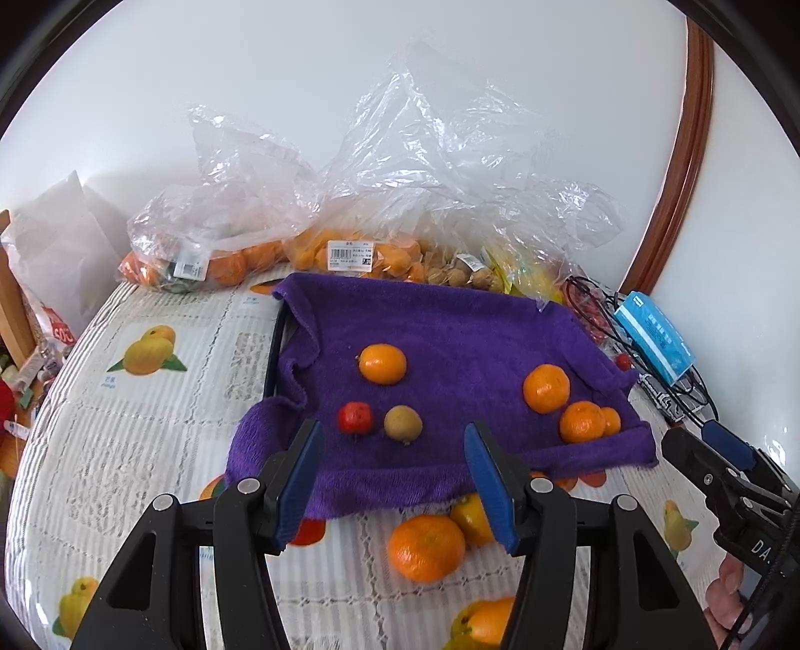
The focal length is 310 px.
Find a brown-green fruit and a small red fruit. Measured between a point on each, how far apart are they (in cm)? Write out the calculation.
Brown-green fruit: at (403, 422), depth ≈ 19.9 cm
Small red fruit: at (355, 417), depth ≈ 19.1 cm
Offset in the image plane ≈ 3.1 cm
Depth offset = 19.9 − 19.1 = 0.8 cm
Straight-line distance = √(offset in the image plane² + depth offset²) = √(3.1² + 0.8²) = 3.2 cm
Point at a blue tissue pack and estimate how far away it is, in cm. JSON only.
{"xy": [655, 337], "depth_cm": 34.0}
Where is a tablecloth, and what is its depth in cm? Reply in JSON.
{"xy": [150, 400], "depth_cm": 18.2}
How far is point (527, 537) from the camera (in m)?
0.06
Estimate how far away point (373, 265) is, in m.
0.35
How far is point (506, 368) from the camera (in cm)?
29.0
